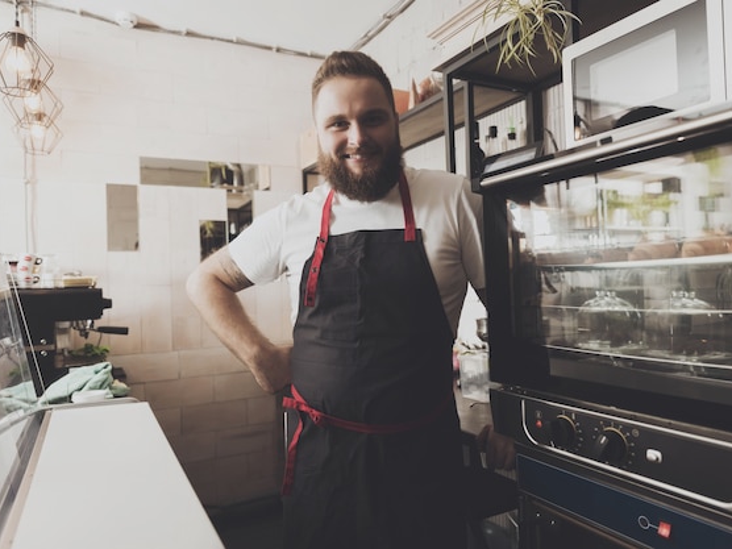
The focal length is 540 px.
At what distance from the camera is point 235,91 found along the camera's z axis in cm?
363

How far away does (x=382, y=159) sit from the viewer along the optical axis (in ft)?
4.94

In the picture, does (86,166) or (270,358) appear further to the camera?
(86,166)

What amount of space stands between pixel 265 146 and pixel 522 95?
204 cm

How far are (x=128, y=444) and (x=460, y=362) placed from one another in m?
1.37

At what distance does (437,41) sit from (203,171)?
6.64 feet

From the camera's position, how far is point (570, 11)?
1429mm

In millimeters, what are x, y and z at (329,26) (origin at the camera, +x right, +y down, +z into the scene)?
(-230, -1572, 3441)

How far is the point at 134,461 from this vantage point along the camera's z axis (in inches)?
46.1

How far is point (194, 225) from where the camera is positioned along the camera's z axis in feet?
11.5

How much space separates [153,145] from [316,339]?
2.49 m

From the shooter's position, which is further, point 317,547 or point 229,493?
point 229,493

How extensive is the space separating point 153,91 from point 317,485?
9.54 feet

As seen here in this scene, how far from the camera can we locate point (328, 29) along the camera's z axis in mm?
3478

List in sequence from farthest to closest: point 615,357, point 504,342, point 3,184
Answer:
point 3,184, point 504,342, point 615,357

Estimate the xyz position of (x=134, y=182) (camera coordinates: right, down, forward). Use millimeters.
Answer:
(-1426, -569, 3349)

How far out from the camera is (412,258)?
1.43 metres

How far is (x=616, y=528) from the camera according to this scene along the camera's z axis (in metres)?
1.11

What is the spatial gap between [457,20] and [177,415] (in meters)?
2.78

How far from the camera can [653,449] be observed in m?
1.03

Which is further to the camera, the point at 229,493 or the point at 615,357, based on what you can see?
the point at 229,493

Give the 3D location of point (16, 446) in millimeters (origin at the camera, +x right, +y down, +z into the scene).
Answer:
(-780, 385, 1213)

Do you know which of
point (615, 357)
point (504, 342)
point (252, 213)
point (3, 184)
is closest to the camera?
point (615, 357)
